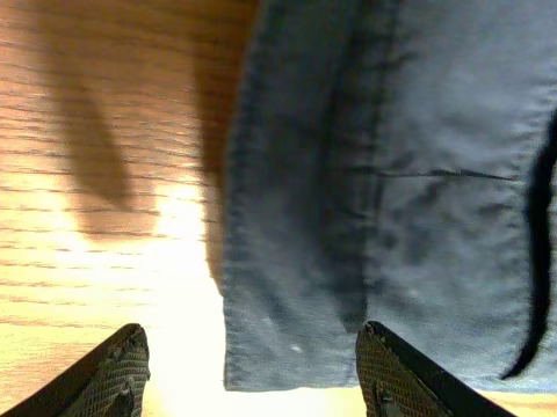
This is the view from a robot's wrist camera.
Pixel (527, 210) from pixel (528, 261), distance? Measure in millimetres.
21 mm
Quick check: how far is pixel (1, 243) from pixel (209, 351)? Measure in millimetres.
83 mm
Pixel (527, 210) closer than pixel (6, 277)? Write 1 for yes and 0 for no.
0
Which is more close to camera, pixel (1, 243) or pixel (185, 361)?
pixel (1, 243)
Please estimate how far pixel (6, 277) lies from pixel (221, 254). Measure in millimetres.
69 mm
